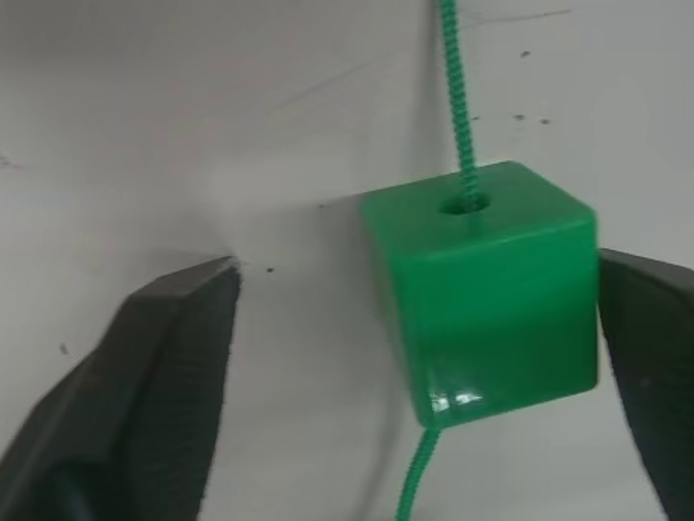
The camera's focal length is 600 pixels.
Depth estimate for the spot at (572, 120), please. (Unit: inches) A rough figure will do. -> 4 in
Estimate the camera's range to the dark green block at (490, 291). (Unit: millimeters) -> 83 mm
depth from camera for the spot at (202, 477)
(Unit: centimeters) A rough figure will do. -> 9 cm
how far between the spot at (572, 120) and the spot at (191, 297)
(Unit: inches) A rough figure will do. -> 3 in
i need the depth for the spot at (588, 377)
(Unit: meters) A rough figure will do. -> 0.09 m
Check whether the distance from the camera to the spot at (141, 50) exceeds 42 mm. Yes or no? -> yes
